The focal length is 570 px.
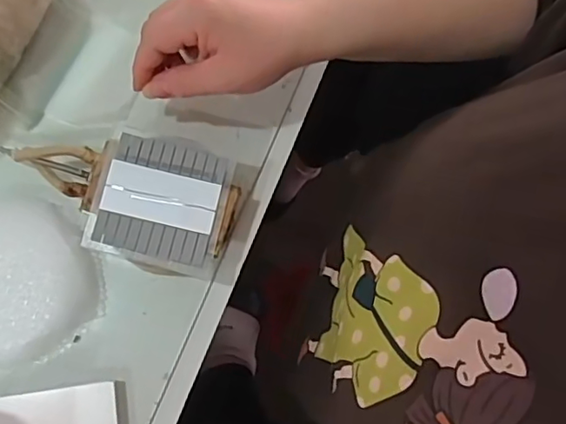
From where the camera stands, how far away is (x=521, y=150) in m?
0.282

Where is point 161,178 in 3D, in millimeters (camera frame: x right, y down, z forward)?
(-84, -23, 392)

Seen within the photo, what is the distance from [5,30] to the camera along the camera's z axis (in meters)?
0.401

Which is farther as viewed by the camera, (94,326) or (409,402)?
(94,326)

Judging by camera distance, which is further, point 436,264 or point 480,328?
point 436,264

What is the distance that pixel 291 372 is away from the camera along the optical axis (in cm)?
83.2

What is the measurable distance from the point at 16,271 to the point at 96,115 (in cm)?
13.3

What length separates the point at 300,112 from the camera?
0.453m

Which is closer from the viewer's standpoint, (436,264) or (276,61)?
(436,264)

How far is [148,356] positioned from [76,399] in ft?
0.182

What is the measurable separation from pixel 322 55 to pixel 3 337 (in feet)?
0.956

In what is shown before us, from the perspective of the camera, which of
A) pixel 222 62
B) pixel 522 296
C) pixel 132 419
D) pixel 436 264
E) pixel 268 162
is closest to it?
pixel 522 296

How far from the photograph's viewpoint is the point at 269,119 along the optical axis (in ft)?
1.491

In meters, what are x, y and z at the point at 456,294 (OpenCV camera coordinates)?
(0.087, 0.042, 0.292)

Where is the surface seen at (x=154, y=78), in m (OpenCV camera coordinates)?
(-0.087, -0.090, 0.385)

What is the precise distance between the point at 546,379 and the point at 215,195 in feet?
0.754

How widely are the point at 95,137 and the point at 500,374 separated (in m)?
0.329

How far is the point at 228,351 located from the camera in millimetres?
720

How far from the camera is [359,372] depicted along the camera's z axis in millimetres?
321

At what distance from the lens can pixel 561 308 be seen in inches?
9.75

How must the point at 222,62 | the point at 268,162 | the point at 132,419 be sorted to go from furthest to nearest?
the point at 268,162, the point at 132,419, the point at 222,62

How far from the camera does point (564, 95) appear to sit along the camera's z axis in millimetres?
280

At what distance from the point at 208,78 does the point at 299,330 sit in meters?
0.603
